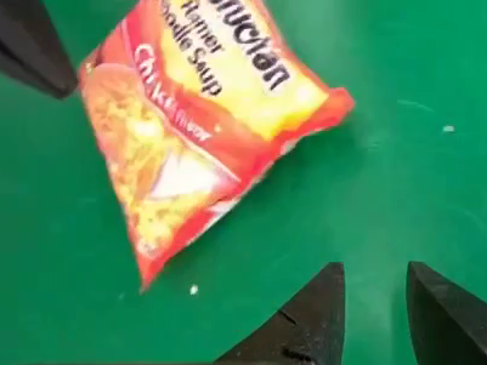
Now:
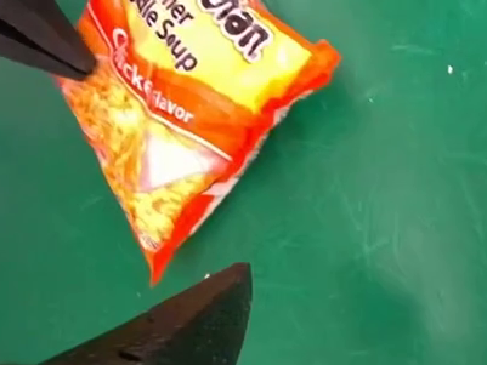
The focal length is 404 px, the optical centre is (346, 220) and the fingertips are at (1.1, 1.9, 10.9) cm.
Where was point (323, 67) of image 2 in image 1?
[336, 110]
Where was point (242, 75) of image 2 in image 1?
[261, 106]
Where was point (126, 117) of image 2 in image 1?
[144, 128]
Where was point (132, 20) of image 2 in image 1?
[166, 43]
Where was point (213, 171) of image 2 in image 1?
[219, 189]
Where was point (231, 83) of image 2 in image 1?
[250, 111]
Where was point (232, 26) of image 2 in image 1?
[259, 61]
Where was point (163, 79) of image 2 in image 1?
[186, 99]
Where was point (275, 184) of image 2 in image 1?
[273, 210]
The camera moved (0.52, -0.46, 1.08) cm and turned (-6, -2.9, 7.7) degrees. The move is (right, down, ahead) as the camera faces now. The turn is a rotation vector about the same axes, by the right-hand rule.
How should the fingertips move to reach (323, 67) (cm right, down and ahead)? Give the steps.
Match in image 1: (336, 110)
Lens distortion: small
Without the rotation = (336, 110) rotated by (6, 2.9, -7.7) degrees = (338, 64)
Parallax in x = 338 - 323 = 15 px
Pixels from centre = 338 - 346 = -8 px
Depth = (focal length · move right - pixels from centre · move ahead) / parallax = (404 · 0.52 - (-8) · 1.08) / 15 = (210.08 - (-8.64)) / 15 = 218.72 / 15 = 14.6 cm
Right of the camera = (x - centre x) · depth / focal length = (323 - 346) · 14.6 / 404 = -0.8 cm
Down from the camera = (y - centre y) · depth / focal length = (67 - 220) · 14.6 / 404 = -5.5 cm
Offset = (right, down, depth) - fingertips = (-0.8, -5.5, 14.6) - (1.1, 1.9, 10.9) = (-1.9, -7.4, 3.7) cm
Would the fingertips close on that exact spot? no
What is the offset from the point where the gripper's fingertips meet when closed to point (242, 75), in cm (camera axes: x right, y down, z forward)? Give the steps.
Match in image 1: (261, 106)
Lens distortion: small
Without the rotation = (261, 106) rotated by (6, 2.9, -7.7) degrees = (262, 72)
Parallax in x = 262 - 242 = 20 px
Pixels from centre = 262 - 346 = -84 px
Depth = (focal length · move right - pixels from centre · move ahead) / parallax = (404 · 0.52 - (-84) · 1.08) / 20 = (210.08 - (-90.72)) / 20 = 300.8 / 20 = 15.0 cm
Right of the camera = (x - centre x) · depth / focal length = (242 - 346) · 15.0 / 404 = -3.9 cm
Down from the camera = (y - centre y) · depth / focal length = (75 - 220) · 15.0 / 404 = -5.4 cm
Offset = (right, down, depth) - fingertips = (-3.9, -5.4, 15.0) - (1.1, 1.9, 10.9) = (-5.0, -7.3, 4.1) cm
Would the fingertips close on that exact spot? no
